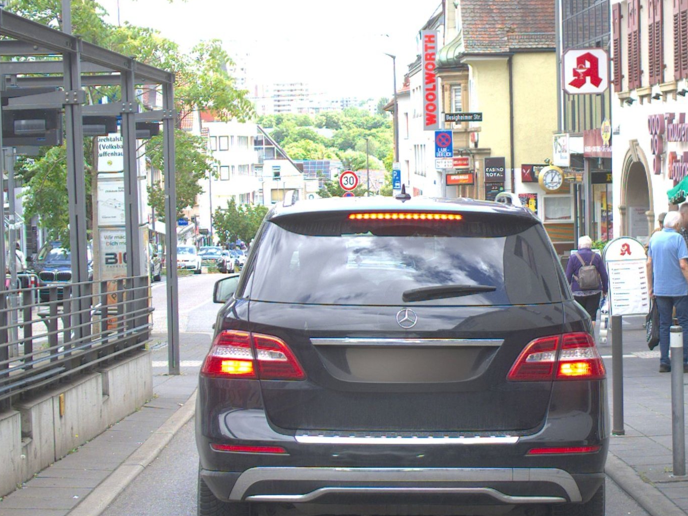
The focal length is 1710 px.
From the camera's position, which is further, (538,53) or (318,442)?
(538,53)

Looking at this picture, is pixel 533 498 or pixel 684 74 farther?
pixel 684 74

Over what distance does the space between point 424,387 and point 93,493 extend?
3515mm

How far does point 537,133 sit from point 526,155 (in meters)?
0.81

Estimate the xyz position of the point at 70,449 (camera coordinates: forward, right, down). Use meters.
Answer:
(11.51, -1.84, 1.28)

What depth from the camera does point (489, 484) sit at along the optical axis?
722 centimetres

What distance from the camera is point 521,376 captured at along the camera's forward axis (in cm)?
726

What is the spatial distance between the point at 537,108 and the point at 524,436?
50.1 m

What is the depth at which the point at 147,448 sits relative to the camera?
12608 mm

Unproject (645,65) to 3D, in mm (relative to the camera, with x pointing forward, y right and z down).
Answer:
(28684, 5071, -3209)

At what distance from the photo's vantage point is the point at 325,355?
7363 mm

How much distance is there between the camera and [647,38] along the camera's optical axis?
2783 cm

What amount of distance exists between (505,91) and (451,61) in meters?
12.3

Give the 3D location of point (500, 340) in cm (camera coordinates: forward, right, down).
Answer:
(736, 67, 35)

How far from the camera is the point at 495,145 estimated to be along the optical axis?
56.9m

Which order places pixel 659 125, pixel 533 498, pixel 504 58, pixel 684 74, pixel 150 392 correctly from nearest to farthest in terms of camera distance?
pixel 533 498, pixel 150 392, pixel 684 74, pixel 659 125, pixel 504 58

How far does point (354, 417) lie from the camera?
24.1ft

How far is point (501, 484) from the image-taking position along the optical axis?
7.26 meters

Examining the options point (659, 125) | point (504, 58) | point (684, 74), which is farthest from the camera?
point (504, 58)

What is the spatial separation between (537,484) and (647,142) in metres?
21.2

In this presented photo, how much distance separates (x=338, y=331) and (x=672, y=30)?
1930 cm

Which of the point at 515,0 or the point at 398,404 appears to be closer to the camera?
the point at 398,404

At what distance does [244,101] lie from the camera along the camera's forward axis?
22.1 meters
